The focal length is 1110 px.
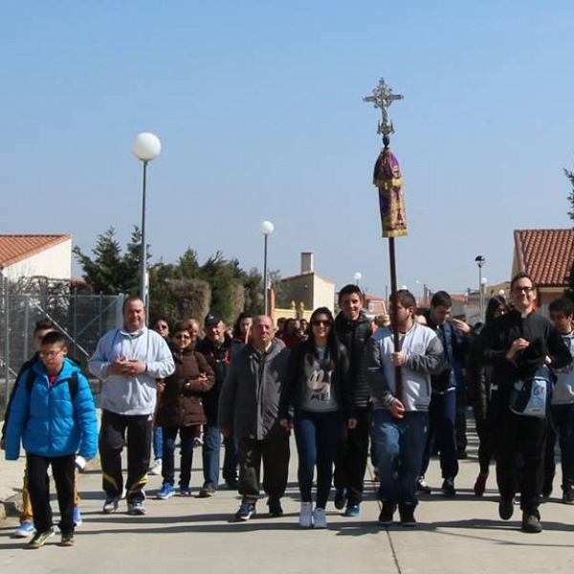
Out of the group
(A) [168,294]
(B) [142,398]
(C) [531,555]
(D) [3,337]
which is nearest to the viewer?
(C) [531,555]

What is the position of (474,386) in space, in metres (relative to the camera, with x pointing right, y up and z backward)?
(1.85, -0.99, -10.98)

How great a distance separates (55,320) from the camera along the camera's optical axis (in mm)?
24328

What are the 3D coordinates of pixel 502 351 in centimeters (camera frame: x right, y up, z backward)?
(177, -53, -910)

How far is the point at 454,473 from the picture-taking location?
10828 mm

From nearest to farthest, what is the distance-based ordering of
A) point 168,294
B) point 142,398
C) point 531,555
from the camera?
point 531,555 < point 142,398 < point 168,294

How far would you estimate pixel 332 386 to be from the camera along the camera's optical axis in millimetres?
9352

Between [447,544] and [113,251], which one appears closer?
[447,544]

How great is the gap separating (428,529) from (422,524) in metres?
0.20

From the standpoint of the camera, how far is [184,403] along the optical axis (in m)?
11.0

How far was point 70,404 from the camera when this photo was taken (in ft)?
27.5

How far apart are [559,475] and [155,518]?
5.23m

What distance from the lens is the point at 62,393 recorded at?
8.37 metres

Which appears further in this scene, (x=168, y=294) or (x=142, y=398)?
(x=168, y=294)

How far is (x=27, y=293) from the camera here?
25812 millimetres

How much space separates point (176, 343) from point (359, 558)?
160 inches

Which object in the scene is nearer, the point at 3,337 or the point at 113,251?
the point at 3,337

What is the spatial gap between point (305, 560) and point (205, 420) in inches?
138

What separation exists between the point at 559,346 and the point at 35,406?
4.21 meters

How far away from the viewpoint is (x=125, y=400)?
31.9 ft

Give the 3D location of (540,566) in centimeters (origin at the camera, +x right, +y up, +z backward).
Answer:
(173, -191, -758)

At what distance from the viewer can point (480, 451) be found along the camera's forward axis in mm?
10820

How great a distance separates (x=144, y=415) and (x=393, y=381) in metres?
2.25
